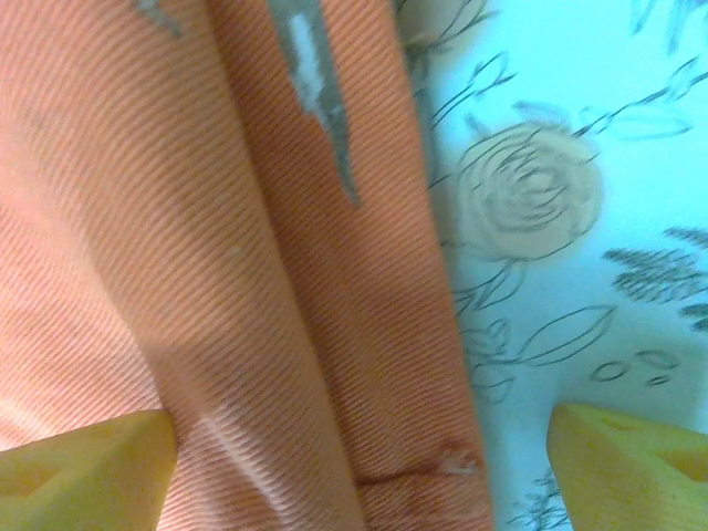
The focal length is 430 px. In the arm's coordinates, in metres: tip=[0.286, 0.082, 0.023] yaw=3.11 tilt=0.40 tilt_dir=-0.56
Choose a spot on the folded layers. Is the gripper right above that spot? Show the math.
Folded layers: at (221, 277)
Where the gripper would land: (368, 419)
Offset right in the picture ≈ -0.018 m
Offset up in the picture ≈ 0.037 m
Picture right, in the arm's axes = (cos(yaw), sin(yaw)) = (cos(3.11), sin(3.11)) = (-1.000, 0.032)
Picture up, in the arm's axes = (-sin(yaw), cos(yaw)) = (-0.032, -1.000)
Move = offset right × picture right + offset up × picture up = -0.018 × (-1.000, 0.032) + 0.037 × (-0.032, -1.000) = (0.017, -0.038) m
New position = tip + move = (0.286, 0.082) + (0.017, -0.038) = (0.303, 0.044) m
Length of the move = √(0.017² + (-0.038)²) = 0.042 m
Lined up (within 0.02 m)? 0.042 ≥ 0.02, so no
